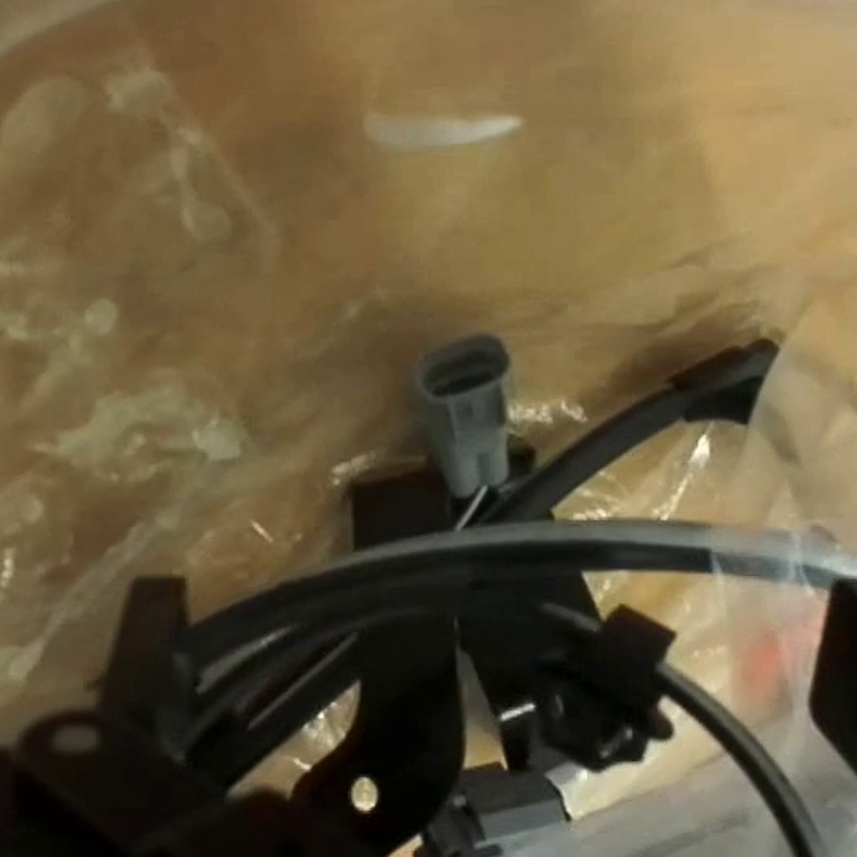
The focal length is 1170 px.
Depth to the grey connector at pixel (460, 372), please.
The camera is 8.8 inches from the grey connector at pixel (460, 372).

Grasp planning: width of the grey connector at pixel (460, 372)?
Best guess: 0.6 inches.

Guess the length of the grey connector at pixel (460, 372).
Estimated 1.2 inches.

